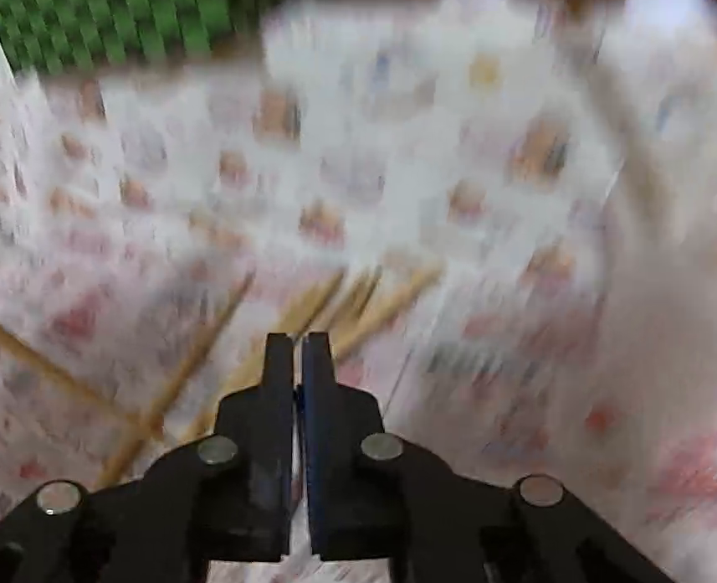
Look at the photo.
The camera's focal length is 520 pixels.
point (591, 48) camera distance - 17.6 centimetres
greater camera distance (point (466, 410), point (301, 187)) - point (301, 187)
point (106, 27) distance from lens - 20.4 centimetres
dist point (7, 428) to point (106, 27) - 22.2 centimetres
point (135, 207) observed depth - 32.4 centimetres
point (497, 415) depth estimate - 22.3 centimetres
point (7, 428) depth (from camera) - 22.8 centimetres
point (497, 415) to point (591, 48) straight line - 16.1 centimetres
